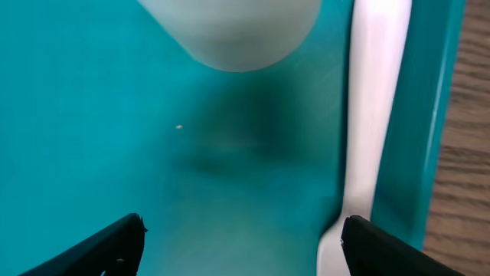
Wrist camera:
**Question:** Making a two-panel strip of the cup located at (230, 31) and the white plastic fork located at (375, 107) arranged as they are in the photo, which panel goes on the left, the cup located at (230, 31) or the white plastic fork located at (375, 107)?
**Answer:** the cup

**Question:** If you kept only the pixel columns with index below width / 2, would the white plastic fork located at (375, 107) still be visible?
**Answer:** no

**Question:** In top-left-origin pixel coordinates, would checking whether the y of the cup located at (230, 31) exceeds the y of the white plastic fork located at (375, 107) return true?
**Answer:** no

